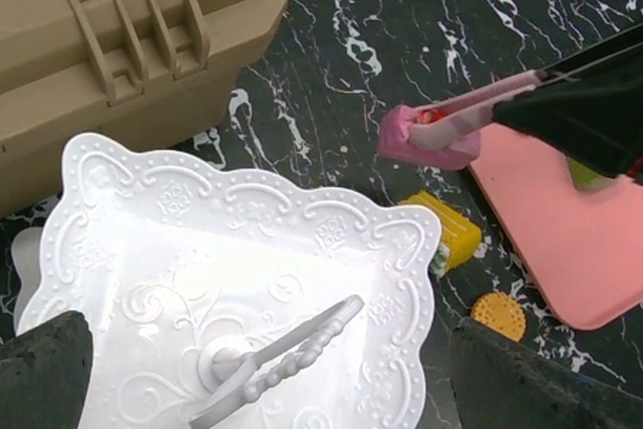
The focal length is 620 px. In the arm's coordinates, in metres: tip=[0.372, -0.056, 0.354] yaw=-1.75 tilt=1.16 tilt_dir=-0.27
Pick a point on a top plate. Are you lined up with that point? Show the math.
Top plate: pixel (197, 255)
Spot straight below the gripper: (229, 356)
Error right in the picture ~ -0.013 m
Error up in the picture ~ 0.036 m
Picture right, in the arm's axes = (cos(yaw), sin(yaw)) = (cos(-1.75), sin(-1.75)) = (-0.178, -0.984)
Picture up, in the arm's axes = (-sin(yaw), cos(yaw)) = (0.984, -0.178)
Move = error right * picture right + error up * picture up = -0.013 * (-0.178, -0.984) + 0.036 * (0.984, -0.178) = (0.038, 0.006) m
Goal = tip + move = (0.372, -0.056) + (0.038, 0.006) = (0.410, -0.050) m
Distance to move = sqrt(0.038**2 + 0.006**2) = 0.038 m
Lined up (within 0.02 m)? 0.038 >= 0.02, so no
